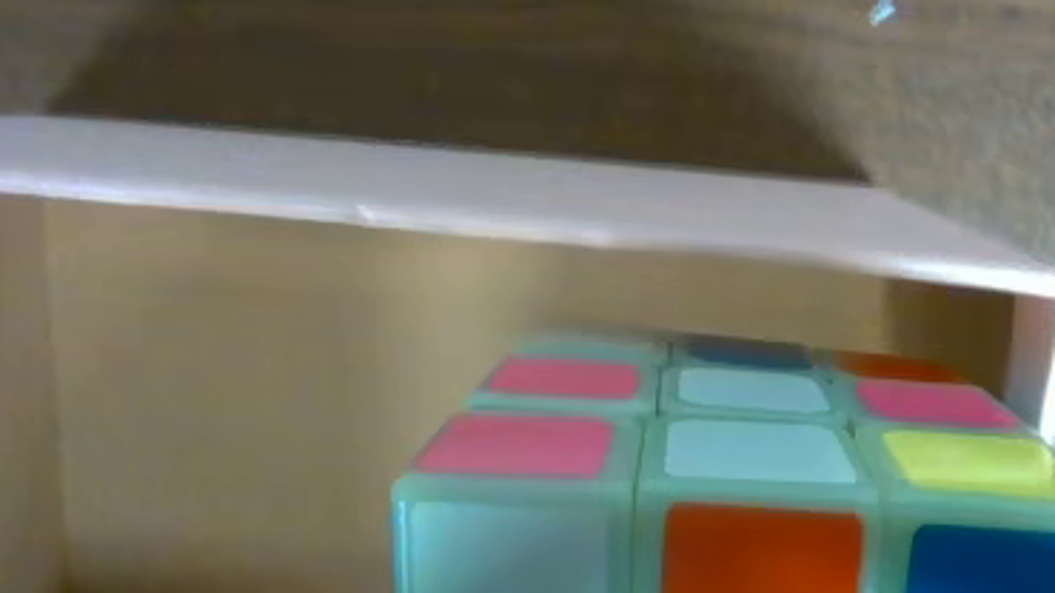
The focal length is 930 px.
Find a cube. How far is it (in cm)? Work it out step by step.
Location: (517, 483)
Opposite edges: (394, 550), (628, 563)
Span in pixels = √((628 − 394)² + (563 − 550)²) = 234 px
Physical span ≈ 1.9 cm
Depth = focal length × physical span ÷ span in pixels = 930 × 1.9 ÷ 234 = 7.6 cm
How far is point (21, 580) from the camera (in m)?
0.211
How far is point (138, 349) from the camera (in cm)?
21.2
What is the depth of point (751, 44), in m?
0.199
